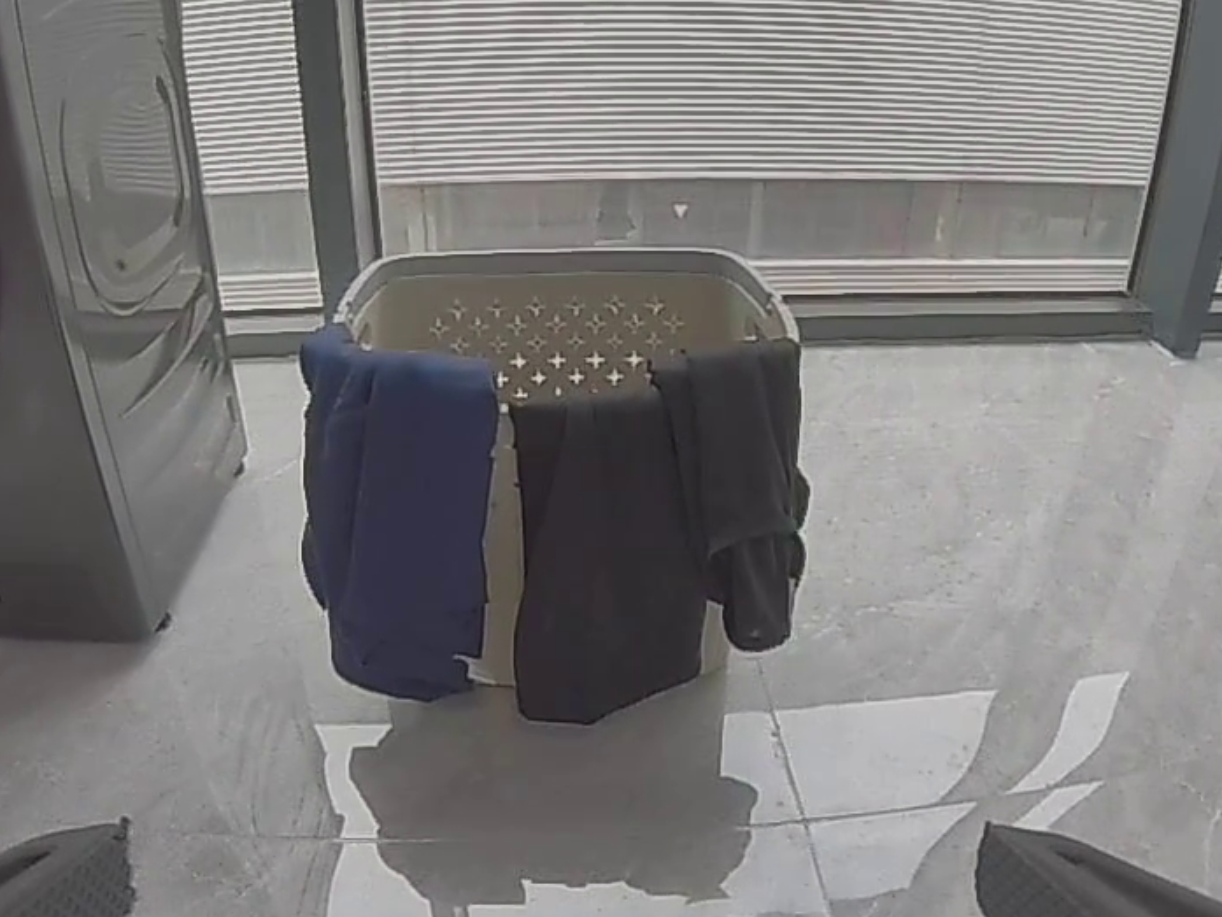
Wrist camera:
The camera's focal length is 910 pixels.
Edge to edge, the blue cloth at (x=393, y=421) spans 14.0 cm.
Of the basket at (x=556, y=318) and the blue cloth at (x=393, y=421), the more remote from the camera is the basket.
